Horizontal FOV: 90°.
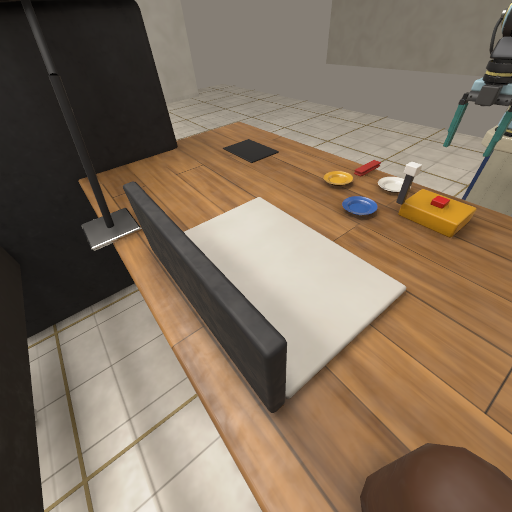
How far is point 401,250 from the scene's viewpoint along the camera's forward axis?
70.0 centimetres

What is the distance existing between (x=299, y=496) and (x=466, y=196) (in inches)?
76.45

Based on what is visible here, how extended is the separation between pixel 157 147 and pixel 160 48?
16.191 ft

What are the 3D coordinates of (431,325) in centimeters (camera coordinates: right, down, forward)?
(36.8, 14.6, 53.4)

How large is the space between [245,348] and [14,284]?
1.200 metres

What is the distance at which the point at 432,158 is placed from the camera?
2690 mm

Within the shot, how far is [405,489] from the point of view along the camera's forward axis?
0.752ft

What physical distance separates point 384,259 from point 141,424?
1.171 metres

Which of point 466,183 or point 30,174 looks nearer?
point 30,174

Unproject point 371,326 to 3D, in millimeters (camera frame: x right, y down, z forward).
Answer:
(246, 150, 542)

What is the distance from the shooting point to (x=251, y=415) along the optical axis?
1.435ft

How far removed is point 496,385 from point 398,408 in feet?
0.600

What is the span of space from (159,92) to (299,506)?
1483 millimetres

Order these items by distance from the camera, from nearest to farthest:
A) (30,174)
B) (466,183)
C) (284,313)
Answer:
(284,313)
(30,174)
(466,183)

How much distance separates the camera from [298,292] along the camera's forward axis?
59.8 centimetres

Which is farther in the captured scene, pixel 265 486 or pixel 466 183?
pixel 466 183

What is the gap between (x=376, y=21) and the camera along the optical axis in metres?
6.100

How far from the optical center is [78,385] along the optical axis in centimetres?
122.8

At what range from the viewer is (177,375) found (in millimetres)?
1230

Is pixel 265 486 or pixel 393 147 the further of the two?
pixel 393 147

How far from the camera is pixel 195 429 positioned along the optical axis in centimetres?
106.4

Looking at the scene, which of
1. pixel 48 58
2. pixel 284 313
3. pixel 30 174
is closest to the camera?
pixel 284 313

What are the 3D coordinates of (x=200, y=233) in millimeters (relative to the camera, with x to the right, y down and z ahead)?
(-172, -70, 787)
